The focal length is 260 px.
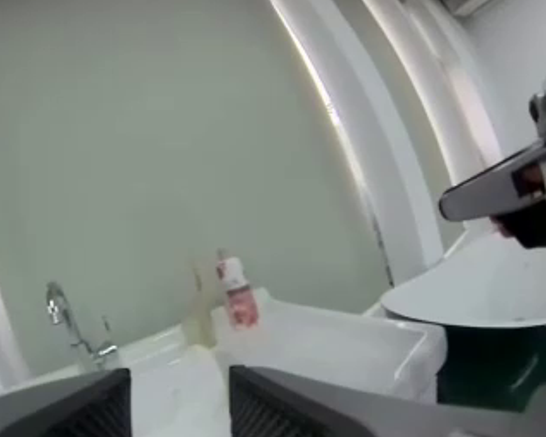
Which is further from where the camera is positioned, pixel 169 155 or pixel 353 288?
pixel 353 288

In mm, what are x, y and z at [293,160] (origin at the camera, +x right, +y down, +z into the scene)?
(87, -232, 1074)

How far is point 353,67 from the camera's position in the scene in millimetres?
1171

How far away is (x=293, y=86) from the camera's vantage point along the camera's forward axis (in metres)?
1.175

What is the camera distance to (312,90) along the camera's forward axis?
4.045ft

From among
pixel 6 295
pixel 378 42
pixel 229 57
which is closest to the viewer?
pixel 6 295

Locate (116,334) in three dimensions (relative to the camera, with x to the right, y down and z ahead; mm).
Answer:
(-449, 353, 620)

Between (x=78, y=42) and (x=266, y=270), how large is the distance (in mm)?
1153

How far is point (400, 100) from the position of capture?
1.612m

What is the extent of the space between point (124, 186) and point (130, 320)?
0.433 meters

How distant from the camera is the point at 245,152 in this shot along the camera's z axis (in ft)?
3.176

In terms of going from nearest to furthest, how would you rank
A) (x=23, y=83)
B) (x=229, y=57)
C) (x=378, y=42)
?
1. (x=23, y=83)
2. (x=229, y=57)
3. (x=378, y=42)

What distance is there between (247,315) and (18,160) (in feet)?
2.832

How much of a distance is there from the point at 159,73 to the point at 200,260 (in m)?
0.731

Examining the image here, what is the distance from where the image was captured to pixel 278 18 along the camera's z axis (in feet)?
4.145

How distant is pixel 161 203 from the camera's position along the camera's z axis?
77.3 centimetres

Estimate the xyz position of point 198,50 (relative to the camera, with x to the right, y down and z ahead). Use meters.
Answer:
(-0.264, -0.715, 0.968)

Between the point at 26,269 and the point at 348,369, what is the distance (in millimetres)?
856

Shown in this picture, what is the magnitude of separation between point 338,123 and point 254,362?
115.9 centimetres

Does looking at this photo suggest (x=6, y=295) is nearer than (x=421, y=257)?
Yes

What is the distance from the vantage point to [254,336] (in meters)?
0.561

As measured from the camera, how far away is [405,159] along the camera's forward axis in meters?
1.202

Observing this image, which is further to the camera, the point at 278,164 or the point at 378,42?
the point at 378,42
